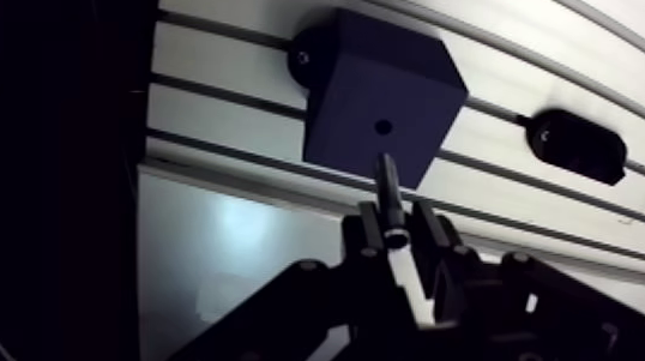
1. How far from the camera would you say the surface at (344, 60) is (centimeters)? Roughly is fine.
23 centimeters
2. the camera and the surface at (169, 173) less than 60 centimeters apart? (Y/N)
Y
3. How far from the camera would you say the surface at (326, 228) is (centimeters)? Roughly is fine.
39 centimeters
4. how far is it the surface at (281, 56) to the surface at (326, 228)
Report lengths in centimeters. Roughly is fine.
16 centimeters
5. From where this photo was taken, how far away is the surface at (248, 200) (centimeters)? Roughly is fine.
37 centimeters
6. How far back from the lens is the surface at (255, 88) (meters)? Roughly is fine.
0.32 meters
